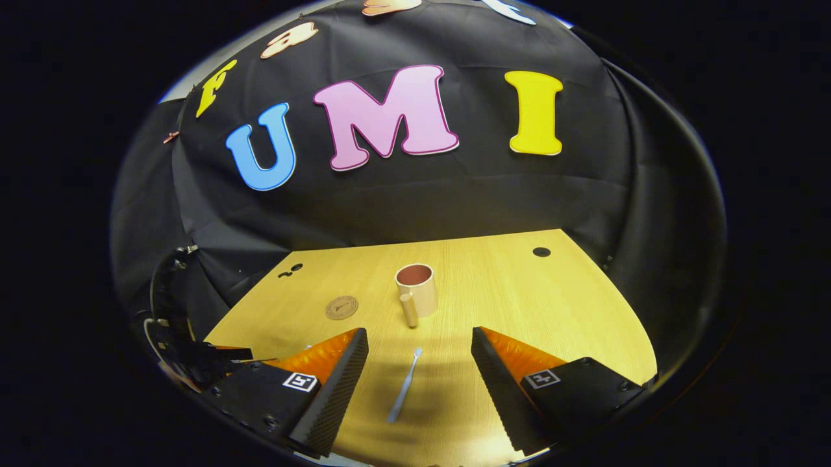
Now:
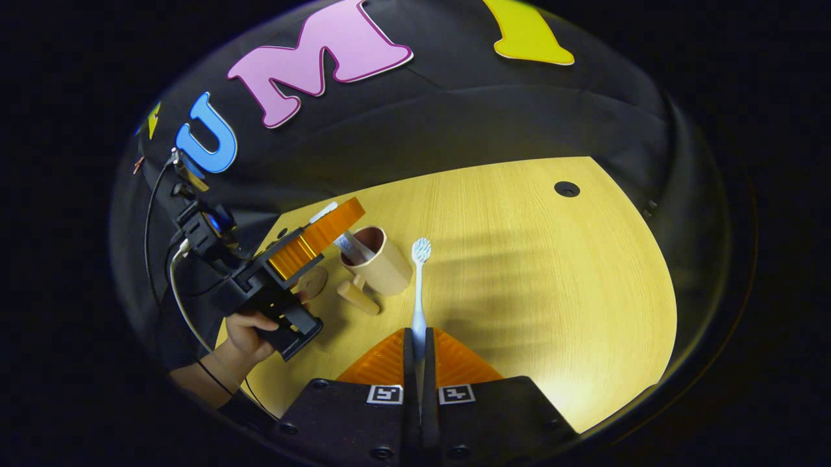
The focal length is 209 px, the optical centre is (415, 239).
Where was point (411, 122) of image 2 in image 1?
[441, 197]
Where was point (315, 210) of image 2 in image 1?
[333, 254]
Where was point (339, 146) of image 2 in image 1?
[381, 204]
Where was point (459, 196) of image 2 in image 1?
[465, 256]
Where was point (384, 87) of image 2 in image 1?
[431, 168]
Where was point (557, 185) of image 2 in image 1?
[535, 250]
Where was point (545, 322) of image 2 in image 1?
[536, 326]
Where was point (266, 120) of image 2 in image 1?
[334, 162]
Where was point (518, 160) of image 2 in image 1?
[507, 233]
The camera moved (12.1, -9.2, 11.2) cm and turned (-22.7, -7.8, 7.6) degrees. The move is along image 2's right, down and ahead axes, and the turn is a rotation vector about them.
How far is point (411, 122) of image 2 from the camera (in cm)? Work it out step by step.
Match in image 1: (441, 197)
Lens distortion: too large to triangulate
Depth by eye ≈ 36.1 cm
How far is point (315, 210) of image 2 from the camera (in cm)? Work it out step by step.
Match in image 1: (333, 254)
Lens distortion: too large to triangulate
Depth by eye ≈ 63.4 cm
